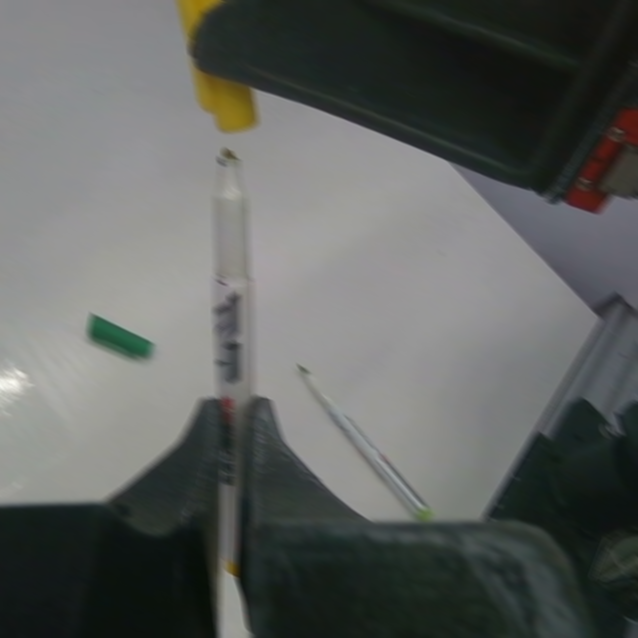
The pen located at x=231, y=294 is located 37 mm from the end effector's fingertips.
